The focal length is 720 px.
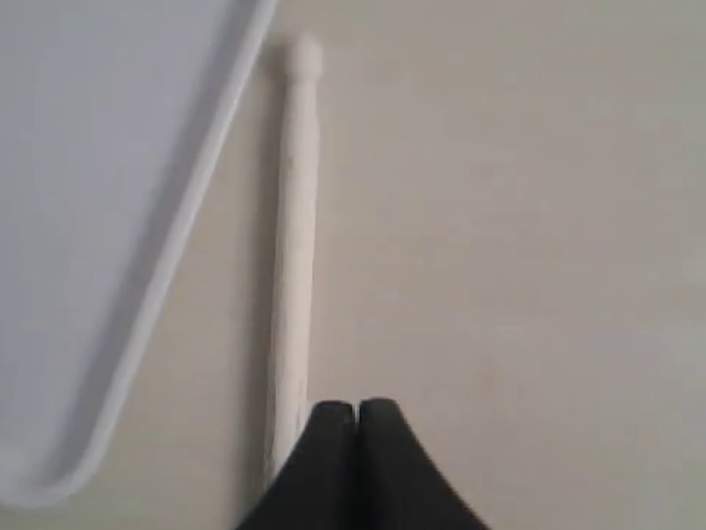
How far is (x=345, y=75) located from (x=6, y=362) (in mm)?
162

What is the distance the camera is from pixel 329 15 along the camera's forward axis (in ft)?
0.87

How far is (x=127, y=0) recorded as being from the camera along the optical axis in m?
0.27

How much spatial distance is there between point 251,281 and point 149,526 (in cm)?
9.5

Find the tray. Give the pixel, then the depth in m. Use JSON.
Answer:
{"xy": [199, 193], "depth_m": 0.265}

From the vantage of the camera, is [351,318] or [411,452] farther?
[351,318]

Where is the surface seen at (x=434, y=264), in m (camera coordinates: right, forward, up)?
(0.029, 0.259, 0.000)

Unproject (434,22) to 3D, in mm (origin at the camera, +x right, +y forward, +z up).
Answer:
(30, 264, 88)

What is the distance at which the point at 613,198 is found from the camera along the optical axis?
10.10 inches

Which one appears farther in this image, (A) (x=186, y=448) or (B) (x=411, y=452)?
(A) (x=186, y=448)

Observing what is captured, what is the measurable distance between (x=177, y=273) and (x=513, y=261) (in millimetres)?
121

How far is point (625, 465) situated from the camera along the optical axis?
254mm

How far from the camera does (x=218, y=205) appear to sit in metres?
0.27

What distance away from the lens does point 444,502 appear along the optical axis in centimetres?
8.5

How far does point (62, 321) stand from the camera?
0.27 m

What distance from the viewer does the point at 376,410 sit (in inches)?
4.40

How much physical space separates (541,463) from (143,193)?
172 mm

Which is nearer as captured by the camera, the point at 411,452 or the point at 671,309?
the point at 411,452
